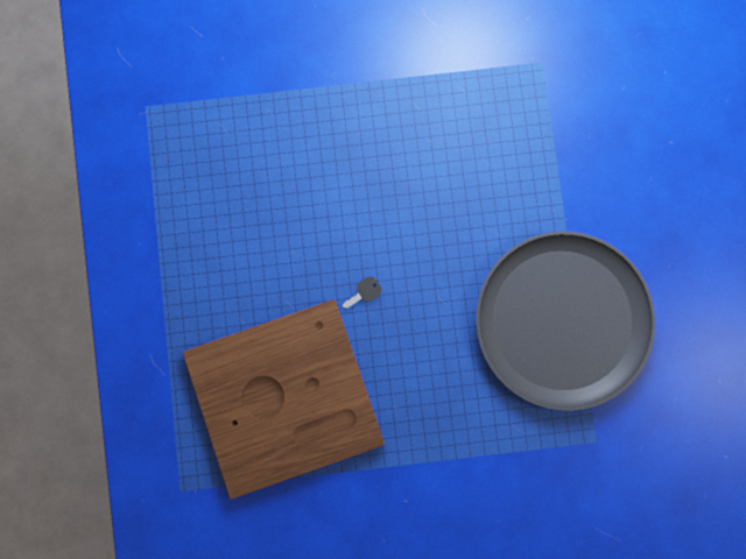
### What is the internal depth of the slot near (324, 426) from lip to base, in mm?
4

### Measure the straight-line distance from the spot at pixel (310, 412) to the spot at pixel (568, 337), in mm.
280

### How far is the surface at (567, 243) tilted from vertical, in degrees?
58

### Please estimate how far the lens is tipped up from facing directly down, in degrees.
5

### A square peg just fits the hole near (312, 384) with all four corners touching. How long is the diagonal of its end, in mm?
14

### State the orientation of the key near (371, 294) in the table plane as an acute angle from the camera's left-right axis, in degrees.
34

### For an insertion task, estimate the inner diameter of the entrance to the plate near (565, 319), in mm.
179

